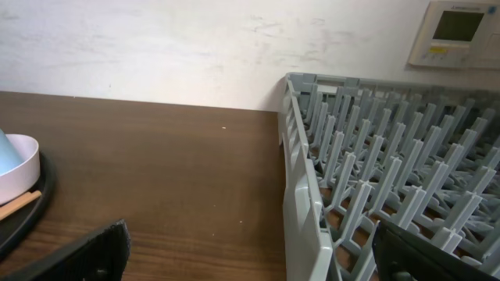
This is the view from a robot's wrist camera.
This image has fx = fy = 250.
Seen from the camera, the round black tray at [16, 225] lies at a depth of 0.282 m.
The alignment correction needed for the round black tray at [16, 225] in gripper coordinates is 0.260 m left and 0.134 m down.
